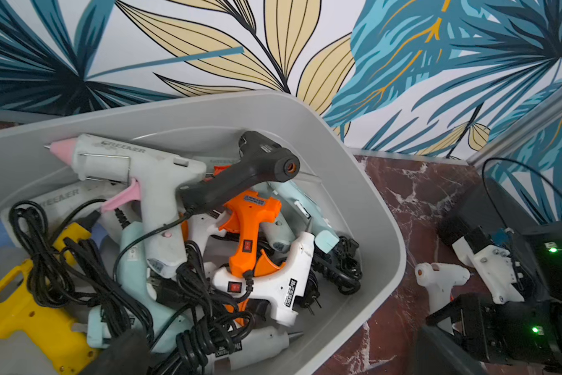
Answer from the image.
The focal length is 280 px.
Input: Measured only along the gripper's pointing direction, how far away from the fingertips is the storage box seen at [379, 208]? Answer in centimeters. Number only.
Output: 28.7
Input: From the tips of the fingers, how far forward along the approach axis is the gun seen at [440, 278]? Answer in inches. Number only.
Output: 10.1
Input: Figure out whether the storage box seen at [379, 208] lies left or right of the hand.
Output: right
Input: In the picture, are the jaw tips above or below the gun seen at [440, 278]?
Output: below
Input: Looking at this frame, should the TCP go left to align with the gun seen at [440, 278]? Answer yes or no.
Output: no
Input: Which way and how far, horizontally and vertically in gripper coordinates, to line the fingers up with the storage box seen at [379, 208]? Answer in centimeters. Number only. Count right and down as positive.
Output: [14.5, 13.3]
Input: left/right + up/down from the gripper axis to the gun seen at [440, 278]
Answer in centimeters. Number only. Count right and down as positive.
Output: [24.4, 23.0]
